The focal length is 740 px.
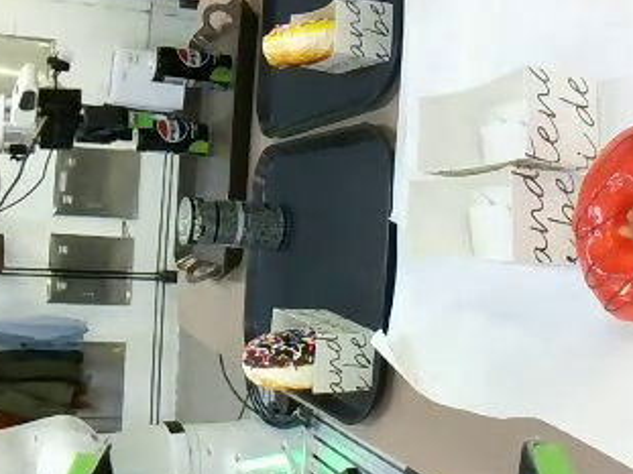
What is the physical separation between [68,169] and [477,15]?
11.466ft

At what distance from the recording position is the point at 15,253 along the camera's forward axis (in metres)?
3.651

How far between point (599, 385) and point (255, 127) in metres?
0.561

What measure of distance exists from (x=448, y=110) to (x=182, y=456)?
728 millimetres

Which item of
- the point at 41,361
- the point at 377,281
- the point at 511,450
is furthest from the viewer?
the point at 41,361

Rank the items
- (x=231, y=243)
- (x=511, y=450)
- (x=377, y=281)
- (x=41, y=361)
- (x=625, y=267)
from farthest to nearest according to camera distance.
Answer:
(x=41, y=361)
(x=231, y=243)
(x=377, y=281)
(x=511, y=450)
(x=625, y=267)

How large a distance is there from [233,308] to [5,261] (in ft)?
10.340

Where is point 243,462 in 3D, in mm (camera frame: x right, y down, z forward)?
(-104, 323, 1027)

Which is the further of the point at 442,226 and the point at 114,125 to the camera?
the point at 114,125

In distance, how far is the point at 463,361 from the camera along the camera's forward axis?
45.8 cm

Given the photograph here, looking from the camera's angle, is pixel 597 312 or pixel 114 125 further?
pixel 114 125

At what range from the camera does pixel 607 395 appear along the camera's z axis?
14.21 inches

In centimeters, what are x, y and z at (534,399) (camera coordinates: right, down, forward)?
(12.5, 9.2, 40.7)

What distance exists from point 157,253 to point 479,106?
3.604 m

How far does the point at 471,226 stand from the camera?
46.1cm

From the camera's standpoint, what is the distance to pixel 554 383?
39.5 centimetres

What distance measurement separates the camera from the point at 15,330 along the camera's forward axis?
3713mm

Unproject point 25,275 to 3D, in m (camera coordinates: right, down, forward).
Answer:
(-1.526, 0.197, 3.692)

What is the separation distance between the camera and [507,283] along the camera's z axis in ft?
1.430

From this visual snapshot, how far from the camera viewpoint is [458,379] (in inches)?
18.10

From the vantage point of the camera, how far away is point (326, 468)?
0.958 m

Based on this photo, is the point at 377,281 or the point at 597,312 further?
the point at 377,281

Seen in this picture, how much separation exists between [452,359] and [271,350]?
202 mm
